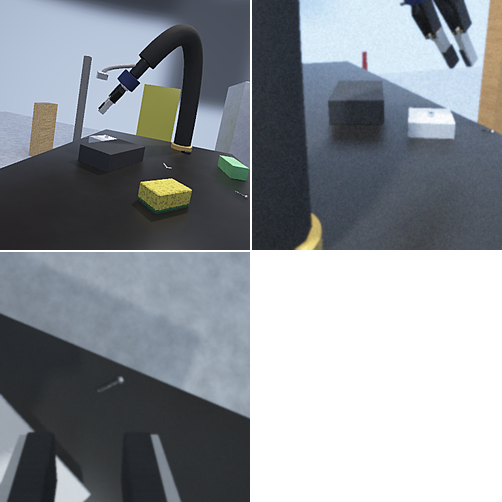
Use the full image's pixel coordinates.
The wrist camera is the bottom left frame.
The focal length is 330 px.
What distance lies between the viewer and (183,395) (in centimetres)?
25.8

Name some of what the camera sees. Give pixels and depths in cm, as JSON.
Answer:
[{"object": "bolt", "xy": [111, 384], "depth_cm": 23.9}]

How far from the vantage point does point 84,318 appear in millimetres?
1035

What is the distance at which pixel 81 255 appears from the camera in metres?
1.06

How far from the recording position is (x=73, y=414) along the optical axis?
0.23 meters

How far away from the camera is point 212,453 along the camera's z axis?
25.9cm

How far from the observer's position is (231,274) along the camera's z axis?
1196 millimetres

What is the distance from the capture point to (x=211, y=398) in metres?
1.12
